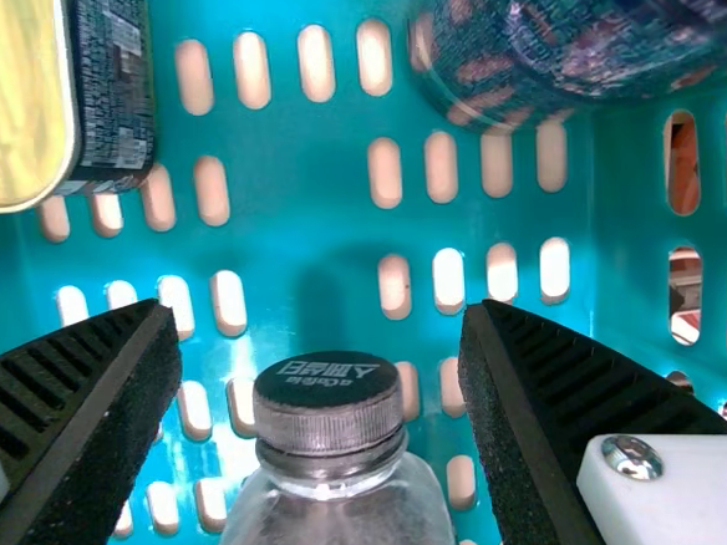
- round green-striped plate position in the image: Round green-striped plate not found
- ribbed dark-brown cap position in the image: (329, 414)
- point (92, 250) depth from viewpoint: 0.16 meters
